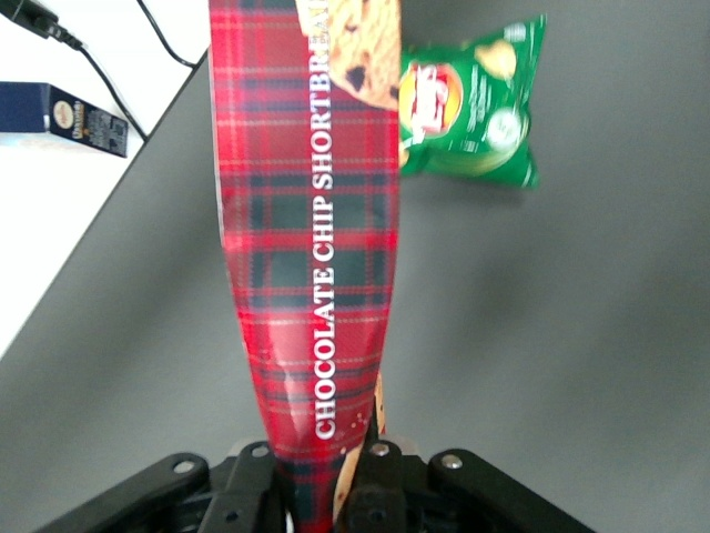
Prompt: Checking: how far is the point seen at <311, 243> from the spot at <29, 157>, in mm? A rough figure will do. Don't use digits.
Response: Five hundred seventy-eight millimetres.

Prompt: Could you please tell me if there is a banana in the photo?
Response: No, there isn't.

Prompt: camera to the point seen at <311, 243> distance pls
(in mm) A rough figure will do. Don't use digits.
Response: Ninety-six millimetres.

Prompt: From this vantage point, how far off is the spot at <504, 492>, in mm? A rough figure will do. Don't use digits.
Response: Ninety-six millimetres.

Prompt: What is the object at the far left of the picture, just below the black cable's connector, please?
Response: It is a dark blue box with some printing on its end.

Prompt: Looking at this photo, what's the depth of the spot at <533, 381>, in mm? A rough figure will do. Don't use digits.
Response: Four hundred ninety-nine millimetres.

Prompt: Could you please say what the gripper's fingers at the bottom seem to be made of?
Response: They seem to be made of black plastic or metal, with metal screws.

